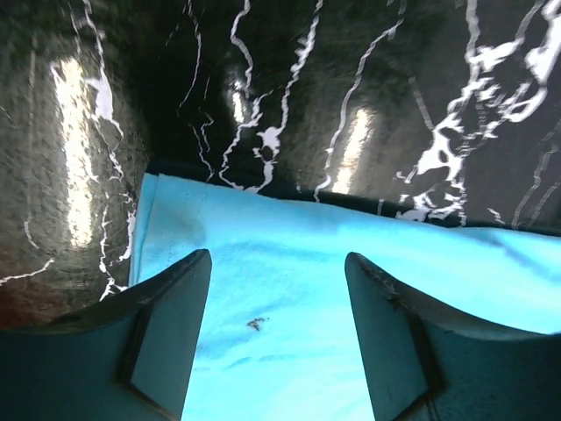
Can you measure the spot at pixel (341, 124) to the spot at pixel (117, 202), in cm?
Around 10.2 centimetres.
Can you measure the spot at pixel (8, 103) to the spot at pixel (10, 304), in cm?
Around 9.3 centimetres.
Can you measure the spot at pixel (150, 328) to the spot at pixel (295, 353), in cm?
Around 16.1 centimetres.
